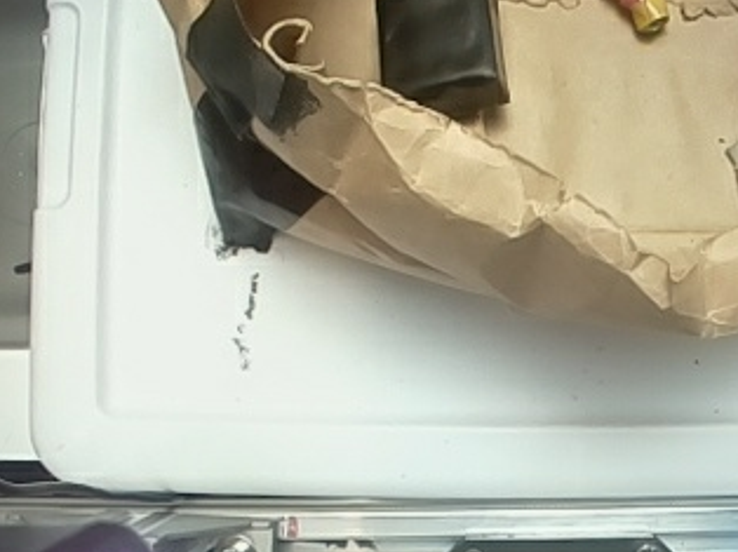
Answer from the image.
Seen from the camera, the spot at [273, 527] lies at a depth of eleven inches.
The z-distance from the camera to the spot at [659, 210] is eleven inches.
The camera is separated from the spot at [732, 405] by ten inches.
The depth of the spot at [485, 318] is eleven inches.
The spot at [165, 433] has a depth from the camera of eleven inches.
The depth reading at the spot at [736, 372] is ten inches.
